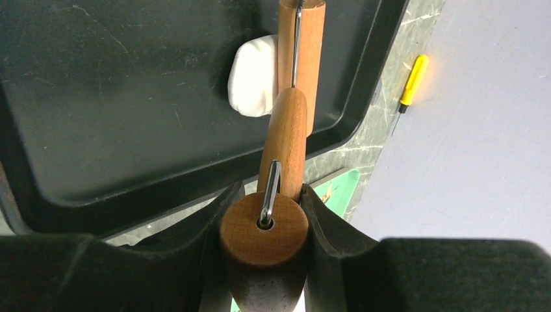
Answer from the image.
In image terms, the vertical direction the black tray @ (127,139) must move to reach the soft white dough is up.
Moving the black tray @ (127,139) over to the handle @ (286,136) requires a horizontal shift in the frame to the right.
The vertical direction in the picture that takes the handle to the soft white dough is up.
